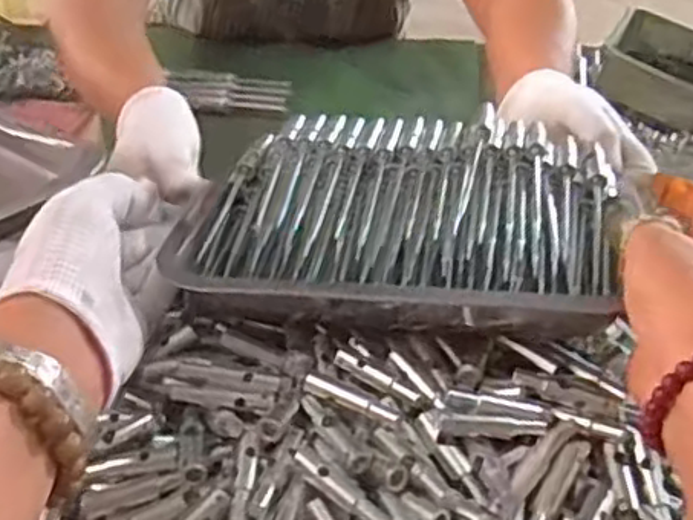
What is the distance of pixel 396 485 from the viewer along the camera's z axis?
0.399 m

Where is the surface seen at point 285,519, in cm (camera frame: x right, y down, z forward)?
(-2.6, 11.1, 38.3)

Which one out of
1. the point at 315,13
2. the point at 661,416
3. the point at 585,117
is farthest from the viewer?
the point at 315,13

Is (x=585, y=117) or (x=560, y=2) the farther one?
(x=560, y=2)

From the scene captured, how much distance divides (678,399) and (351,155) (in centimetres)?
24.8

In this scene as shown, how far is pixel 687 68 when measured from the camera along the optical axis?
36.44 inches

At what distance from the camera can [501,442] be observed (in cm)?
42.3

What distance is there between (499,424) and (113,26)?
0.438 m

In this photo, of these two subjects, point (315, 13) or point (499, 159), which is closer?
point (499, 159)

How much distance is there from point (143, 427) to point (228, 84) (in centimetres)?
53.4

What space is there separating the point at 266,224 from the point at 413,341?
0.354 ft

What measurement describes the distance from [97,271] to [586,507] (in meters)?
0.240

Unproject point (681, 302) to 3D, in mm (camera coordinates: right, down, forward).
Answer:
(140, 18, 375)

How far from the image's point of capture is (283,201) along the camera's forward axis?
0.514m

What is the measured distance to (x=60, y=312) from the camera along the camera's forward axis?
0.359 m

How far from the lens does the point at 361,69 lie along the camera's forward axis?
98.6 centimetres

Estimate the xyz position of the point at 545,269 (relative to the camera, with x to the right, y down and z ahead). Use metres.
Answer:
(0.108, 0.005, 0.484)

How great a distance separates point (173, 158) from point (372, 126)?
0.128 m

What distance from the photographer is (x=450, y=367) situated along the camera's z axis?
1.497ft

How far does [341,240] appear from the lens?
0.498 m

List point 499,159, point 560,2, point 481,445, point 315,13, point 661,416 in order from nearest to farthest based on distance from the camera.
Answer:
1. point 661,416
2. point 481,445
3. point 499,159
4. point 560,2
5. point 315,13

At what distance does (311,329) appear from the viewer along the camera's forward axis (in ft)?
1.546

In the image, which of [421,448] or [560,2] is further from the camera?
[560,2]
